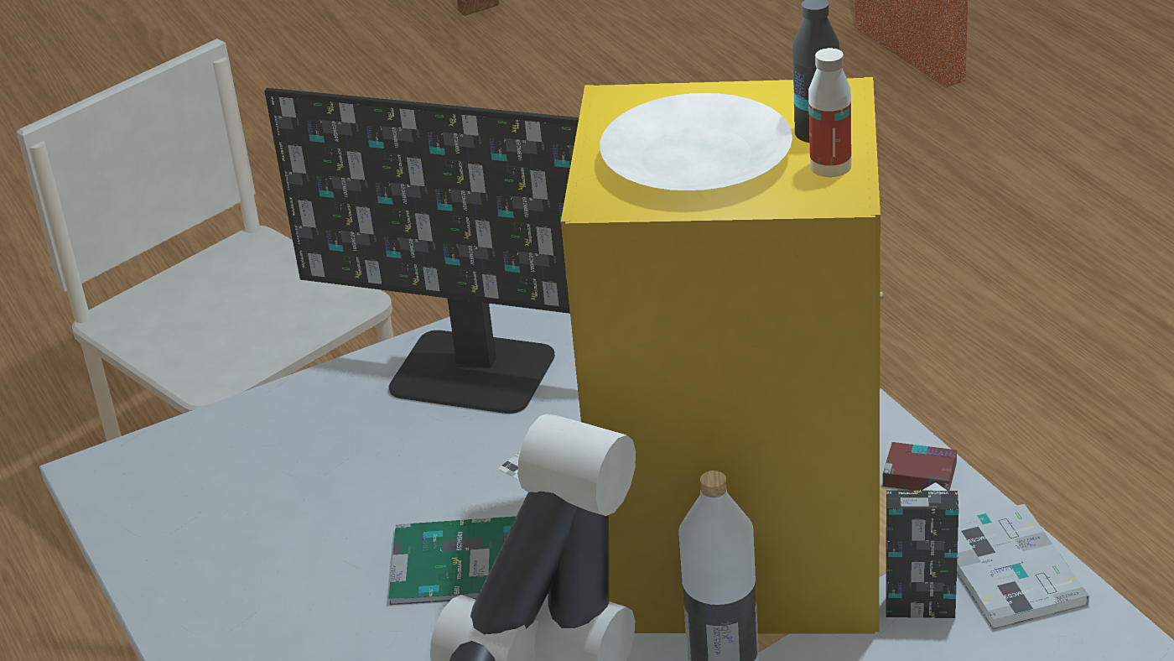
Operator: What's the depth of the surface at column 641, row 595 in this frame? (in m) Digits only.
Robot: 2.6
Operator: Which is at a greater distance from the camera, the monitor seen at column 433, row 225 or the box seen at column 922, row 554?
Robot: monitor
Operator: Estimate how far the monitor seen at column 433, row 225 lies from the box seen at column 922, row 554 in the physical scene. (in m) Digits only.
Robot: 0.9
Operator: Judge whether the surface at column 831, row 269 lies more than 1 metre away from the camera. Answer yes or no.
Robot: Yes.
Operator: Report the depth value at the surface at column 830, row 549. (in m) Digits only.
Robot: 2.6
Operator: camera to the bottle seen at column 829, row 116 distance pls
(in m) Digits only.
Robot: 2.3
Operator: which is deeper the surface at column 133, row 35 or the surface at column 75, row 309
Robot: surface at column 133, row 35
